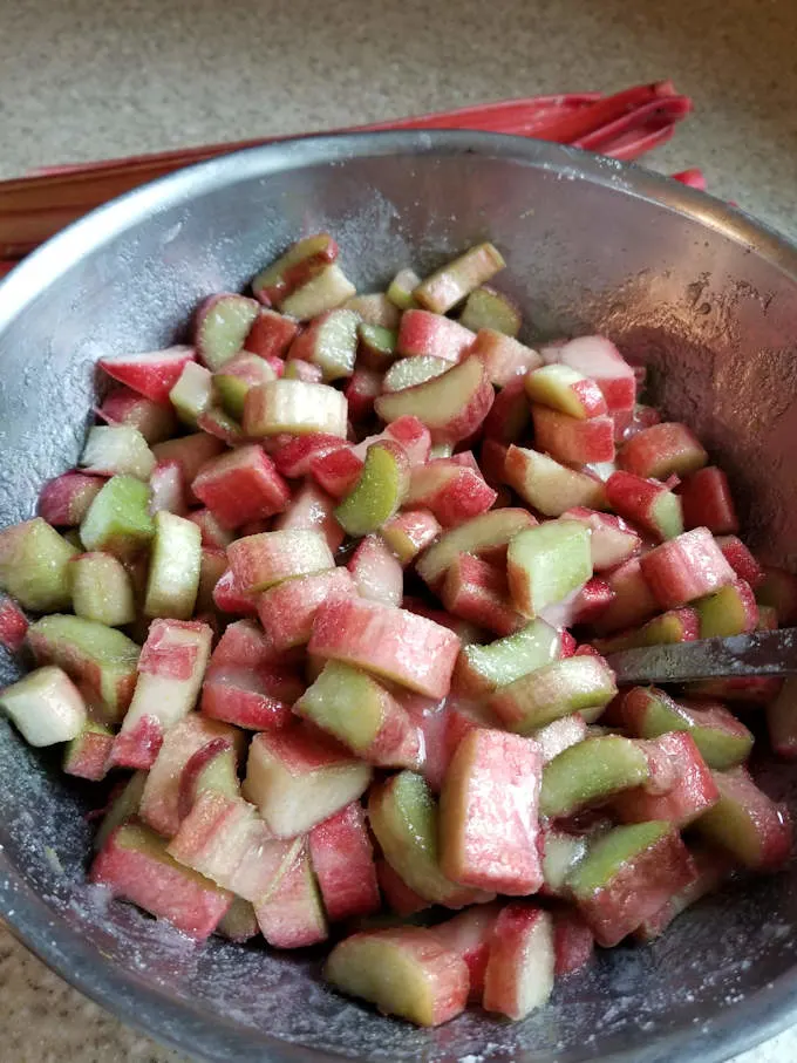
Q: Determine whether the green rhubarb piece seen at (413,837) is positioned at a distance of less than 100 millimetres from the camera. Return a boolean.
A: false
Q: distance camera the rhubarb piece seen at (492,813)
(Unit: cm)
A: 28.0 centimetres
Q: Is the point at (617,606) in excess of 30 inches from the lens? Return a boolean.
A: false
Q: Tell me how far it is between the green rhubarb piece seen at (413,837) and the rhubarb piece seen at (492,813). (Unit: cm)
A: 1.7 centimetres
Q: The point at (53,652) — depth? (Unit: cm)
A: 30.9 centimetres
